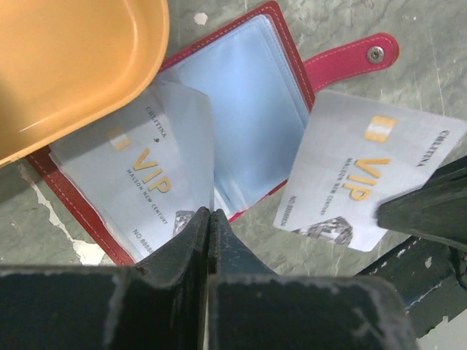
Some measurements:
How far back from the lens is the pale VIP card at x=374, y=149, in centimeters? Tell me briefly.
Measured from the camera, the pale VIP card at x=374, y=149 is 12.3 cm away.

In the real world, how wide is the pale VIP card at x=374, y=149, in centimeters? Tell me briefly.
The estimated width of the pale VIP card at x=374, y=149 is 5.2 cm.

